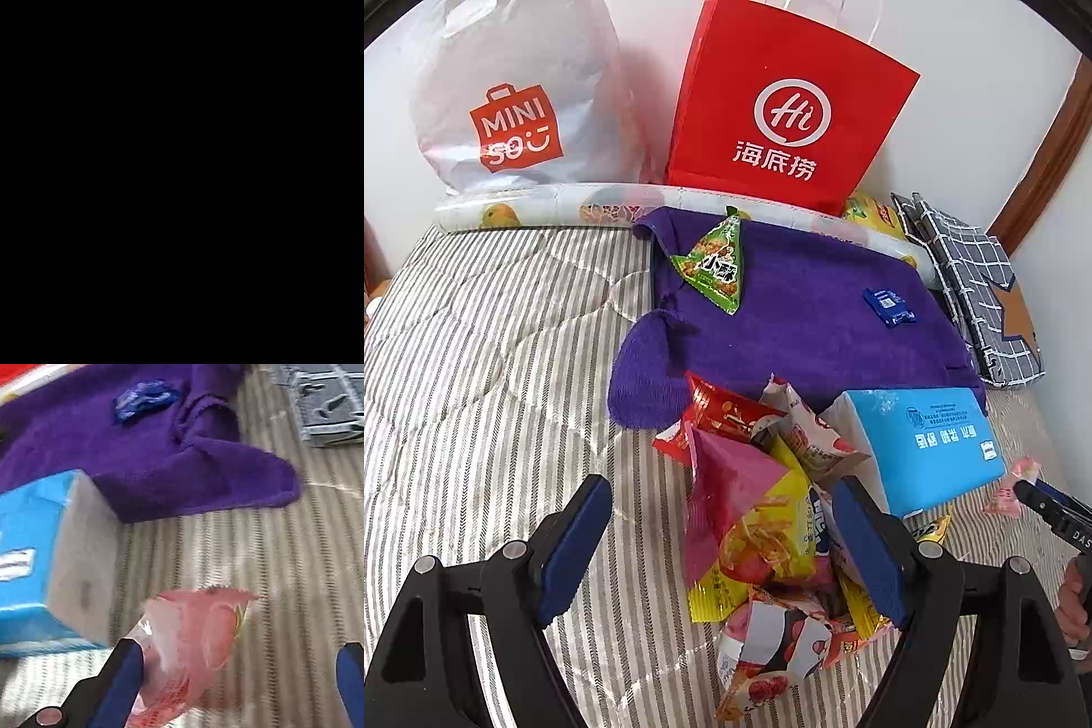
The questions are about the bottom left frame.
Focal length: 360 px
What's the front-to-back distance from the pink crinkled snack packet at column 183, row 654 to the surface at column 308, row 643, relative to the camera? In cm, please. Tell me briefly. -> 2.8 cm more distance.
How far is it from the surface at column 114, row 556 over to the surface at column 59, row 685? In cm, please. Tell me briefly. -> 8.2 cm or so.
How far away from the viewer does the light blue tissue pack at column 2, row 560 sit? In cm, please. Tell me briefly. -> It's 15.8 cm away.
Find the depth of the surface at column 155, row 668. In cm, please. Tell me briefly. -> Approximately 12.0 cm.
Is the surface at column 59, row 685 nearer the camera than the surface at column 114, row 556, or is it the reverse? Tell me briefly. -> The nearer one is the surface at column 59, row 685.
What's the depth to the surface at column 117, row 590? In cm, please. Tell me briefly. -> 20.2 cm.
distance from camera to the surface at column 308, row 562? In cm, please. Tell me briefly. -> The camera is 17.3 cm from the surface at column 308, row 562.
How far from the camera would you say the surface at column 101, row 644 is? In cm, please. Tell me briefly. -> The depth is 17.5 cm.
